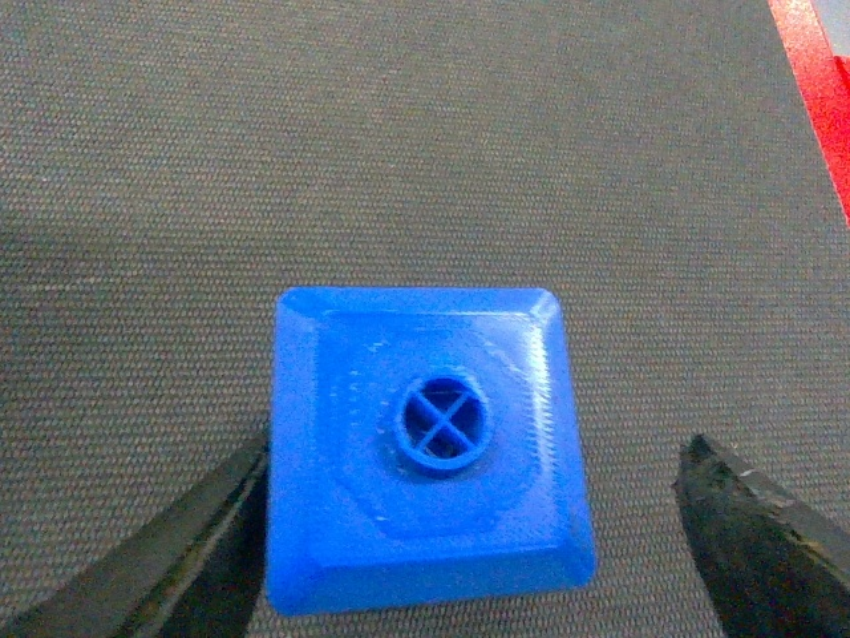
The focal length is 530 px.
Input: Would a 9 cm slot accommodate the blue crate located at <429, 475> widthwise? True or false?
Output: True
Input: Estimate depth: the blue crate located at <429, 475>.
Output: 0.071 m
